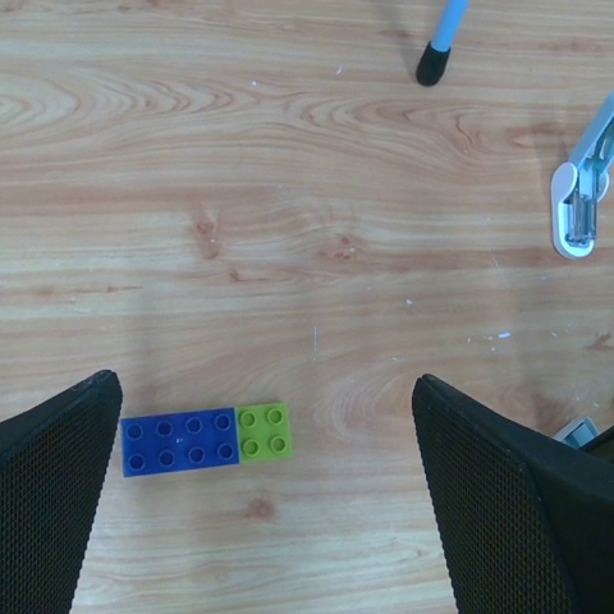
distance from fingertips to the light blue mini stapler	34.2 cm
